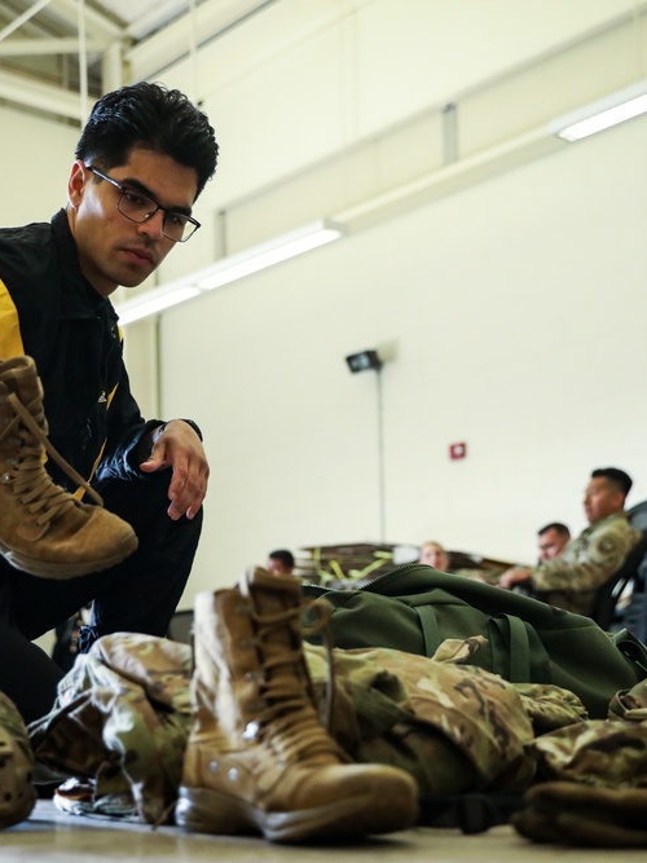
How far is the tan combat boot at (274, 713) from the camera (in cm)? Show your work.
Endpoints: (293, 578), (293, 843)
Real size ≈ 29.1 cm
Size in the image = 843 - 578 = 265 px
Focal length ≈ 1280 px
Distance from the camera = focal length × real size / size in the image = 1280 × 29.1 / 265 = 140.6 cm
